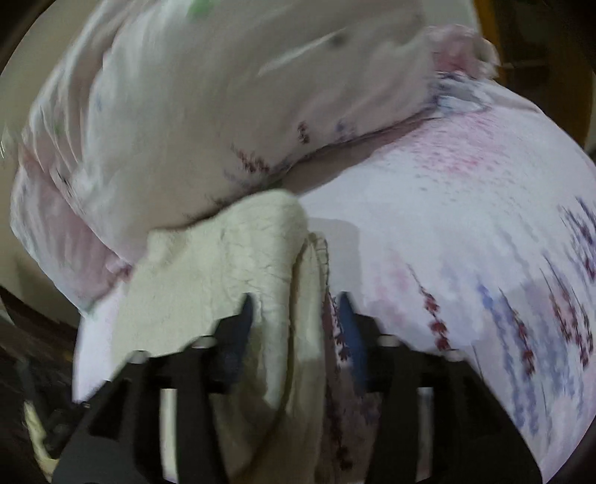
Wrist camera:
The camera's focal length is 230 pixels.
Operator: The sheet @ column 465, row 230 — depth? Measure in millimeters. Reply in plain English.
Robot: As far as I can tell, the sheet @ column 465, row 230 is 129 millimeters from the camera.
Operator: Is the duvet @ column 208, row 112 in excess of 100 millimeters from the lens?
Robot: yes
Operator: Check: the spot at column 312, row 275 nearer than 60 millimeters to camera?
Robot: no
